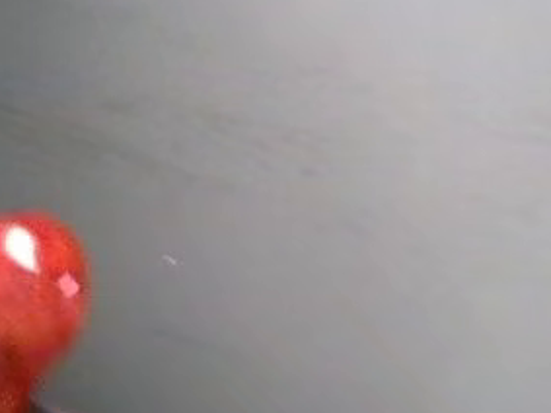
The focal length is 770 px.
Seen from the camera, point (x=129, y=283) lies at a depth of 88.5 centimeters.
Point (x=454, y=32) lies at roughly 74.2 centimeters from the camera.
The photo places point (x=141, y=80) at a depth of 83.3 centimeters.
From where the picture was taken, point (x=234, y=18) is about 79.5 centimeters away.
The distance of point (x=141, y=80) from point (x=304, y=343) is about 33.7 centimeters.
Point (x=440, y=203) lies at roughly 77.6 centimeters from the camera.
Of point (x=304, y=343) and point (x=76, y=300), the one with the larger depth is point (x=304, y=343).
